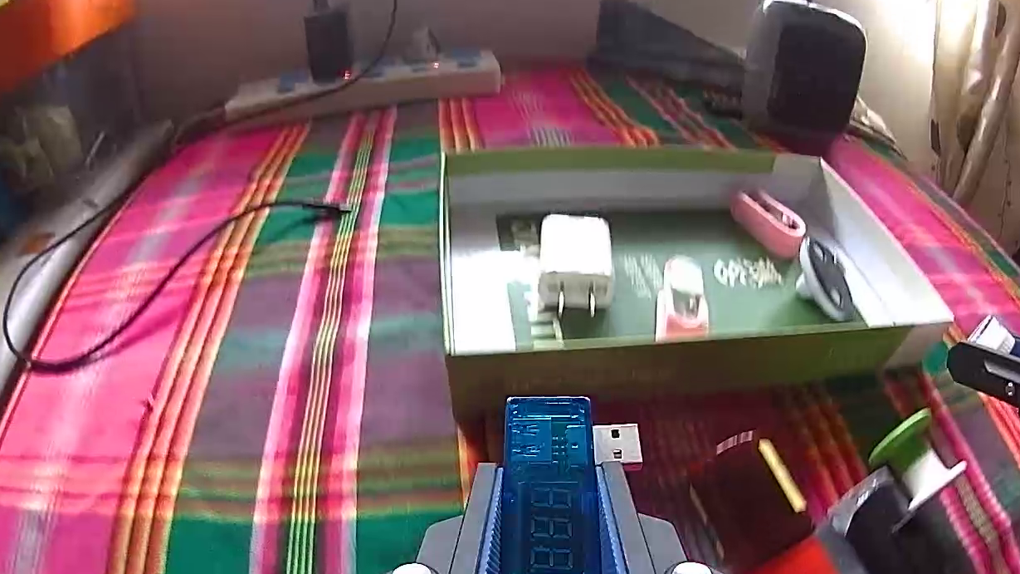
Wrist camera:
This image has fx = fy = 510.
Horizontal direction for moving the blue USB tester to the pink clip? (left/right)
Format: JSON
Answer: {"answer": "right"}
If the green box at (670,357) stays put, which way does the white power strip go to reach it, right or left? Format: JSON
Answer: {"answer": "right"}
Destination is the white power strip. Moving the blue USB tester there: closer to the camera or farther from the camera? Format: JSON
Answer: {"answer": "farther"}
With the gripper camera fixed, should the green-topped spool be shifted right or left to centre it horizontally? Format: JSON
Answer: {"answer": "left"}
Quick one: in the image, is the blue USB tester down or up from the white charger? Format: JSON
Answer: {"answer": "down"}
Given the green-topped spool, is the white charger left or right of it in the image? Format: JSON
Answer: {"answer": "left"}
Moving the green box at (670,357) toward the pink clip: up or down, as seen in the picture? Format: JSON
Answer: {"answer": "up"}
